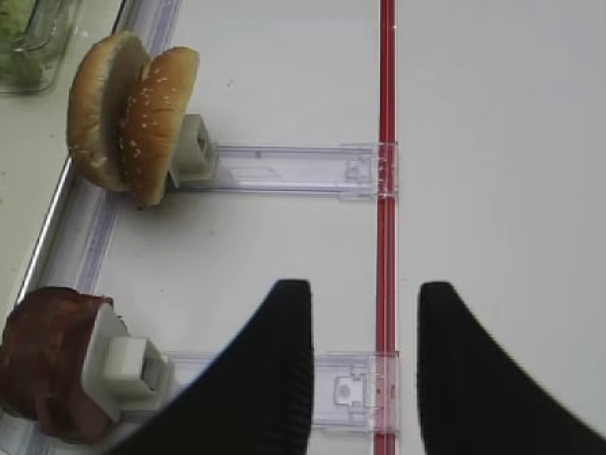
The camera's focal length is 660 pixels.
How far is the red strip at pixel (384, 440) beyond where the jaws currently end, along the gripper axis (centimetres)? 14.5
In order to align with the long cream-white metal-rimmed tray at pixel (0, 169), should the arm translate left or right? left
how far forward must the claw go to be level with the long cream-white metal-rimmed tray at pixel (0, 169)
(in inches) 10.9
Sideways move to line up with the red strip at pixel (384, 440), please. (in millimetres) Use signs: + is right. +10
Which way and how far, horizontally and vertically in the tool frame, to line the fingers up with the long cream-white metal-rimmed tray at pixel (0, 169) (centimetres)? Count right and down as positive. [-22.2, +8.8]
